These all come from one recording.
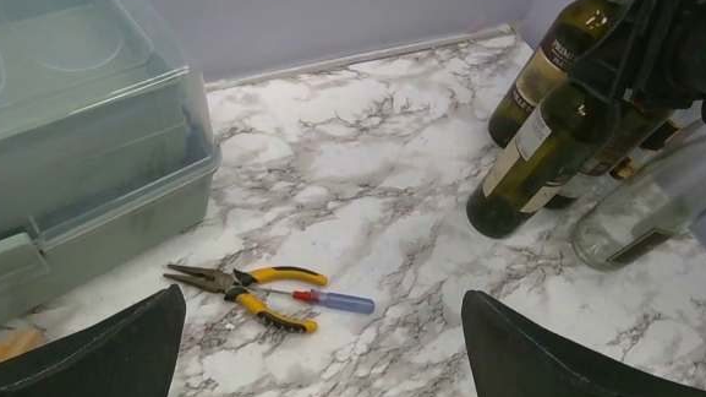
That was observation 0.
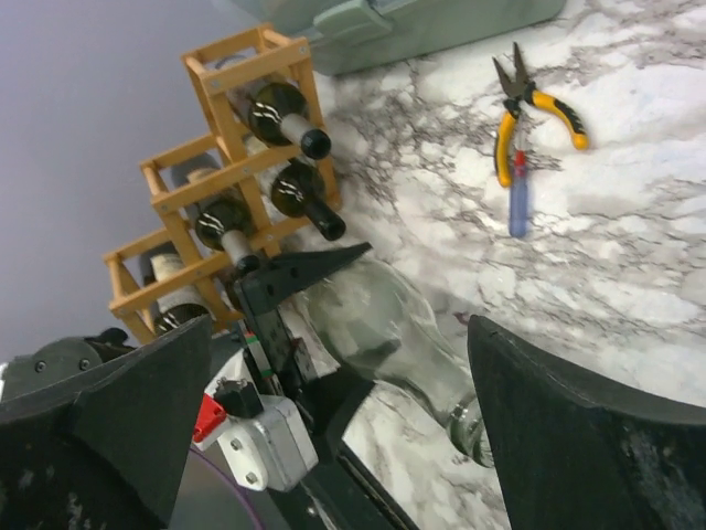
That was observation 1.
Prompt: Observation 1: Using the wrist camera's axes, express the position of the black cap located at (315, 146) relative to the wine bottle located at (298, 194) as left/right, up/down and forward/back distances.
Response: right by 0.032 m, up by 0.025 m, back by 0.122 m

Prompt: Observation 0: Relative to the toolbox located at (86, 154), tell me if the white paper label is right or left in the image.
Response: right

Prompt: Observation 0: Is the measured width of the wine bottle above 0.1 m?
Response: no

